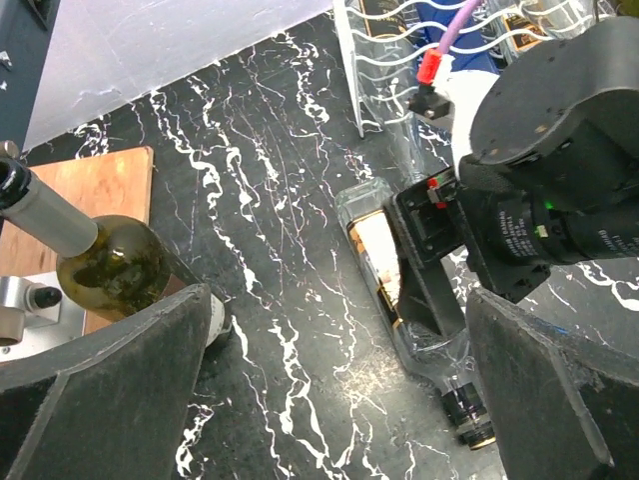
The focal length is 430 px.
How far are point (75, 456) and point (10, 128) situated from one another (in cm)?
25.9

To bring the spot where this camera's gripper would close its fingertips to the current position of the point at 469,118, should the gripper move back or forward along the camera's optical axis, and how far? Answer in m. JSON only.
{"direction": "forward", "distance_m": 0.092}

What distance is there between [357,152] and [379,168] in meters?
0.04

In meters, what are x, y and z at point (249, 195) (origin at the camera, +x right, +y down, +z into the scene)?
(-0.088, -0.056, 0.553)

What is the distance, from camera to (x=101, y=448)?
8.3 centimetres

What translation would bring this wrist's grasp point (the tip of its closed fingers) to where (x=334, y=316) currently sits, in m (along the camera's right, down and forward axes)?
(0.011, 0.063, 0.317)

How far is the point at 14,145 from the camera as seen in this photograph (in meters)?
0.26

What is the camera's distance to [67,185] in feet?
1.93

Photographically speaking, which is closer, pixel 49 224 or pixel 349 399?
pixel 49 224

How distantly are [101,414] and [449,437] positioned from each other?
15.24 inches

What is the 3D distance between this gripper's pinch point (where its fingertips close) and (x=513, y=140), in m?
0.09

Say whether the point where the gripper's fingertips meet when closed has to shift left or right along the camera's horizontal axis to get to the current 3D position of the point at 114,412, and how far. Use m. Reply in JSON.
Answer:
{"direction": "left", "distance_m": 0.047}

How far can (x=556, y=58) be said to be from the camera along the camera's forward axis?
15.7 cm

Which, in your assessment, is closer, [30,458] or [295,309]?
[30,458]

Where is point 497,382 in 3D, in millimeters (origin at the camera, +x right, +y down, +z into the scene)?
(50, 40, 117)

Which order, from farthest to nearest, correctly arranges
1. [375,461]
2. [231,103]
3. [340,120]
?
[231,103] → [340,120] → [375,461]

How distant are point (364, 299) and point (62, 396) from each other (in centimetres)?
41.1

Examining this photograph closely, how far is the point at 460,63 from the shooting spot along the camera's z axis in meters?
0.50

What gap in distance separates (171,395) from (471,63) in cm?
50.7

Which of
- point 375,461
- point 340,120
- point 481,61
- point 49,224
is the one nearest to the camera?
point 49,224

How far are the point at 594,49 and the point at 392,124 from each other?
14.86 inches

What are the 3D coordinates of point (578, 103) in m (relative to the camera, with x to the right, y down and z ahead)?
(0.089, -0.047, 0.143)

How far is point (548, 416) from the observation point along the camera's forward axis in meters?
0.09

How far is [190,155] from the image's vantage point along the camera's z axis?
59.7cm

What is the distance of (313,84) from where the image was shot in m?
0.62

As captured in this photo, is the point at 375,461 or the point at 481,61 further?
the point at 481,61

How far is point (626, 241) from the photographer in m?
0.19
